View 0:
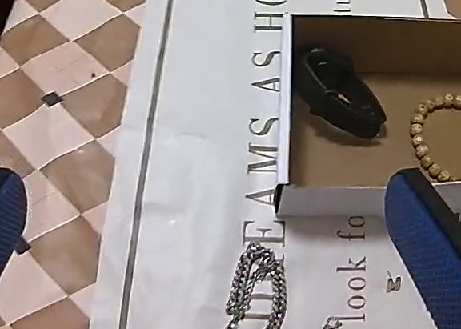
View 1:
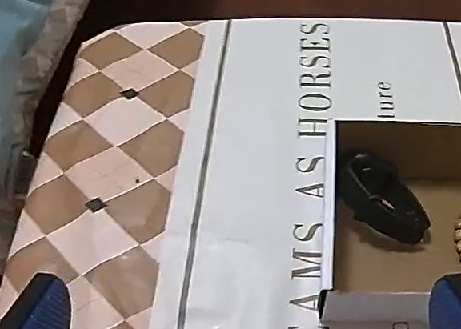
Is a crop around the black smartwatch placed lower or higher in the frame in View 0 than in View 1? higher
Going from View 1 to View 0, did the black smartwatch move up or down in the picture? up
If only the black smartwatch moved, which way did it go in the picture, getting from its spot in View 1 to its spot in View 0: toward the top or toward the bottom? toward the top
